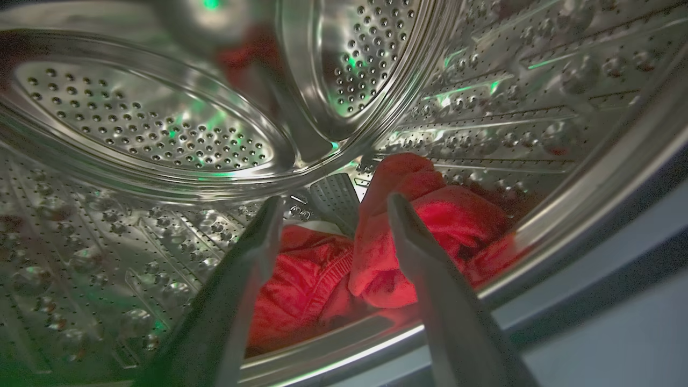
pixel <225, 49> distance to camera = 29.8 cm.
camera depth of pixel <486, 270> = 16.9 cm.
pixel <130, 32> distance from pixel <486, 270> = 36.9 cm.
farther object (pixel <375, 121> | pixel <329, 30>) = Pixel <375, 121>.
pixel <425, 72> camera range = 37.4 cm.
nearer of pixel <408, 80> and pixel <130, 32> = Pixel <130, 32>.
estimated 3D distance, pixel <225, 49> to pixel <375, 121> = 22.3 cm.
